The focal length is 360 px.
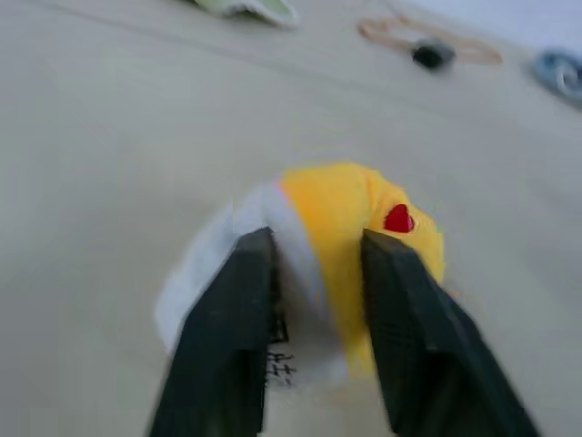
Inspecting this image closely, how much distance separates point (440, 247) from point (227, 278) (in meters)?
0.07

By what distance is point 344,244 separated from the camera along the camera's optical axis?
8.9 cm

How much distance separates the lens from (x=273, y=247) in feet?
0.29

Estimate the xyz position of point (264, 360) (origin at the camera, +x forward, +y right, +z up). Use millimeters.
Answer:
(65, -4, -26)

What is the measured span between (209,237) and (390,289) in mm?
53

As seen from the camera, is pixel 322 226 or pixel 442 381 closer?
pixel 442 381

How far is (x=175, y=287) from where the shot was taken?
10.3 centimetres

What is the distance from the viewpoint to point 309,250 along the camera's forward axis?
86mm

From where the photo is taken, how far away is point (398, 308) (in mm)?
69

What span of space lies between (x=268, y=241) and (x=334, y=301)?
2.2 centimetres

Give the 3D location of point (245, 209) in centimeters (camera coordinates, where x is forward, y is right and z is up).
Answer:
(9.9, -1.1, 0.3)

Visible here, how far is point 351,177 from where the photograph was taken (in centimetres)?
10.0

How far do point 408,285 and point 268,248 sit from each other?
0.03 m

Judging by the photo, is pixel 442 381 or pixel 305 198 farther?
pixel 305 198

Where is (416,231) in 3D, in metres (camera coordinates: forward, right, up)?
(0.106, 0.038, -0.004)

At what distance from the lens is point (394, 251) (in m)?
0.08

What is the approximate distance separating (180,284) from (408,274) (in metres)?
0.06

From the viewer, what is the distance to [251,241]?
0.08 metres

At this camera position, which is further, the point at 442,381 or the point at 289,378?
the point at 289,378

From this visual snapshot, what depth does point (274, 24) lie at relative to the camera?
338 millimetres

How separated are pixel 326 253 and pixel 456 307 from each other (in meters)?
0.03
